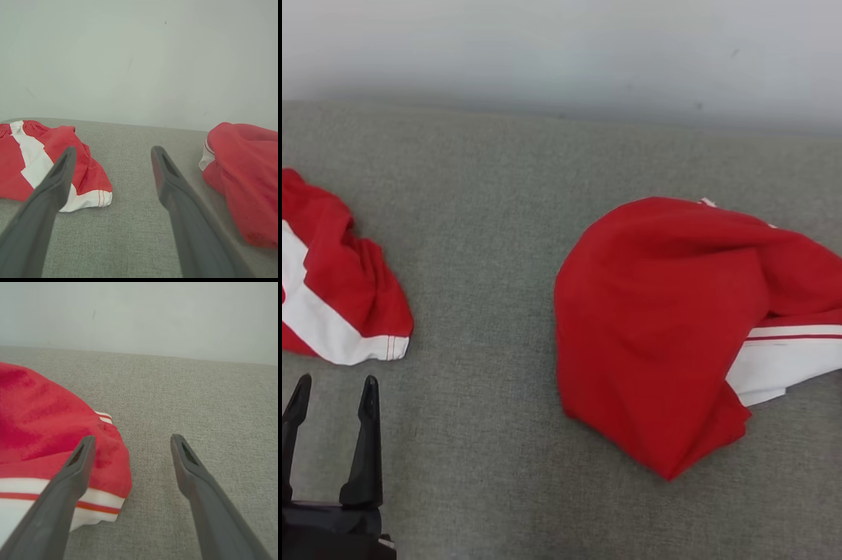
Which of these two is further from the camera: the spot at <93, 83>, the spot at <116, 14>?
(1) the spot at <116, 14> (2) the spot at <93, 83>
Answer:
2
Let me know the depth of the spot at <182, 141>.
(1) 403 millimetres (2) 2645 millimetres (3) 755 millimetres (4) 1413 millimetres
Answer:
1
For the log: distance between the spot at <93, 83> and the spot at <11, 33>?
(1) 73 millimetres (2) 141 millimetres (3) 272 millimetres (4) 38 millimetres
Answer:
3
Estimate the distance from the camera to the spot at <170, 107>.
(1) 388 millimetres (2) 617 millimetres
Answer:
2
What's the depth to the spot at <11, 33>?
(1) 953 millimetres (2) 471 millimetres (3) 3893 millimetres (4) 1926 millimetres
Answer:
2
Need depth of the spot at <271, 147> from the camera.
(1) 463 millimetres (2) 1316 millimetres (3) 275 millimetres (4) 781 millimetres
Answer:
3
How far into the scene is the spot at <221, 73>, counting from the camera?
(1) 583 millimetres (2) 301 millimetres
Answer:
1
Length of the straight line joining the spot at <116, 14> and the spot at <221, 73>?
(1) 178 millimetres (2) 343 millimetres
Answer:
2
